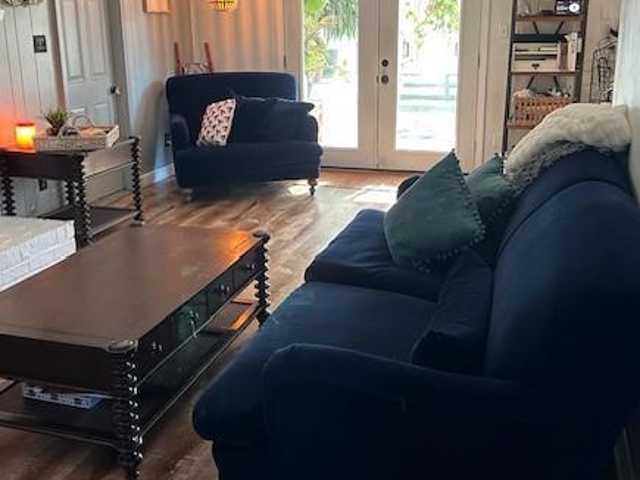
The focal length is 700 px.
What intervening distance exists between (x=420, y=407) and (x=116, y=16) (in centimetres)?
464

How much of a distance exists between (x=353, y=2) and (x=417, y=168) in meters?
1.54

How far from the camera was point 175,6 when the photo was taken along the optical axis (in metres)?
6.06

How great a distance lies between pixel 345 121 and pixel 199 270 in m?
3.92

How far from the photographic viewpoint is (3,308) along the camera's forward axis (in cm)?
233

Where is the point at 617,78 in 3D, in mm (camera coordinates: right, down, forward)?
(1616, -877, 3780)

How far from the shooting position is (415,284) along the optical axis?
8.04 ft

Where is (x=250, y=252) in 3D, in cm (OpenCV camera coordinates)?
(-29, 5, 293)

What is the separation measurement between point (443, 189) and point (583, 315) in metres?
1.21

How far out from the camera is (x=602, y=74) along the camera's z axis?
5401 mm

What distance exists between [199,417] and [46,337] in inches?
24.4

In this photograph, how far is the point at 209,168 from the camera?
522cm

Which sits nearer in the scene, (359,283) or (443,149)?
(359,283)

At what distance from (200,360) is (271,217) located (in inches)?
92.0

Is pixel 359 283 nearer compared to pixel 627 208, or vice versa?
pixel 627 208

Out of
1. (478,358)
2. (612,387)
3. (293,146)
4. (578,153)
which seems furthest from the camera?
(293,146)

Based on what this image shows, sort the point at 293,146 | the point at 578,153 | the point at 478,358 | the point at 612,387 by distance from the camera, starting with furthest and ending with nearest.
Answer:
the point at 293,146 > the point at 578,153 > the point at 478,358 > the point at 612,387

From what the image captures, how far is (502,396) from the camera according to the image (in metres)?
1.49

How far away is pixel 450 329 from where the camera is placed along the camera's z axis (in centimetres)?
171

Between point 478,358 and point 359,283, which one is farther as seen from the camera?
point 359,283

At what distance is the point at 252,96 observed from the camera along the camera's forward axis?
5.79 meters

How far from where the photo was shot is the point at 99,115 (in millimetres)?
5304

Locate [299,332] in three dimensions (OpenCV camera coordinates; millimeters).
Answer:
(-61, 271, 2102)
